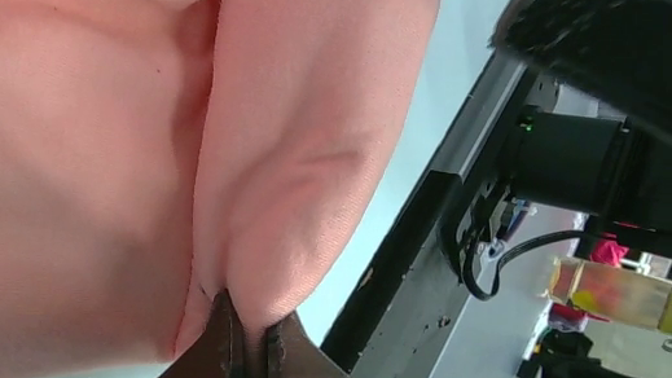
how far the pink cloth near column 108, row 128 from gripper fingers
[centimetres] Round it. Tell me briefly.
=> 7 cm in a straight line.
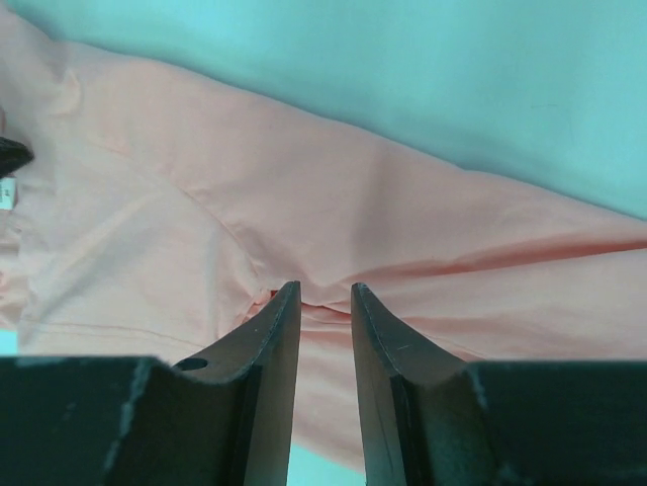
how far the pink cloth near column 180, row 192 from gripper fingers
[centimetres] Round it. Tell me briefly.
=> 16 cm in a straight line.
